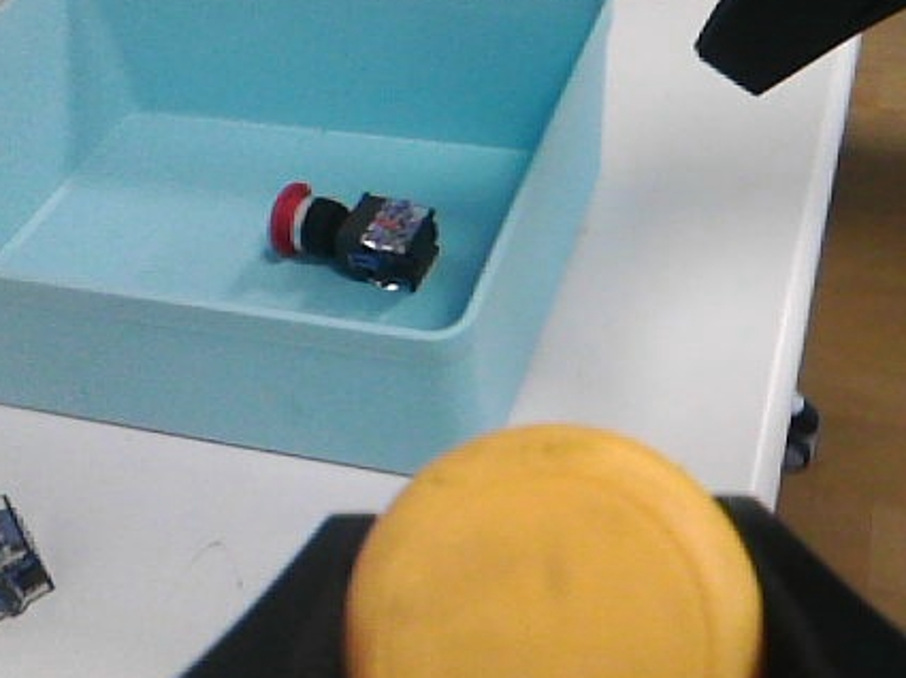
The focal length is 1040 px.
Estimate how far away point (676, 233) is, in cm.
52.5
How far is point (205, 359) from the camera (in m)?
0.395
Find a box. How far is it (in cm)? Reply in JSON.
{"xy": [90, 160], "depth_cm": 59.8}
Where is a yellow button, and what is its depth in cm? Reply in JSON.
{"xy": [555, 604], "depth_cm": 8.8}
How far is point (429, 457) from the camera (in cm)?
41.0
